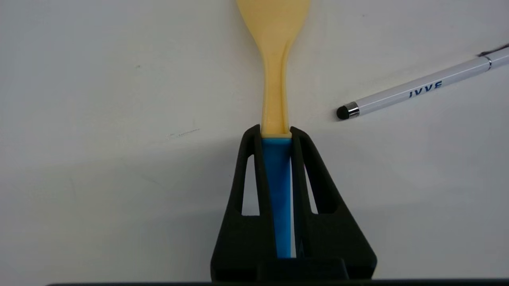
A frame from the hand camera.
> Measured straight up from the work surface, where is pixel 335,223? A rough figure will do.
It's 7 centimetres up.
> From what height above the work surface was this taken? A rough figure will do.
It's 15 centimetres up.
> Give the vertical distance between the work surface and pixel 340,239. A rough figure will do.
It's 8 centimetres up.
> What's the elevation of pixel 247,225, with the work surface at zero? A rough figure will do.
It's 7 centimetres up.
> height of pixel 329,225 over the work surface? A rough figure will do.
It's 7 centimetres up.
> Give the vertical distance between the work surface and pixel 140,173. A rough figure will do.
It's 0 centimetres up.
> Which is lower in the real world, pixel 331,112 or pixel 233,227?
Pixel 331,112 is lower.
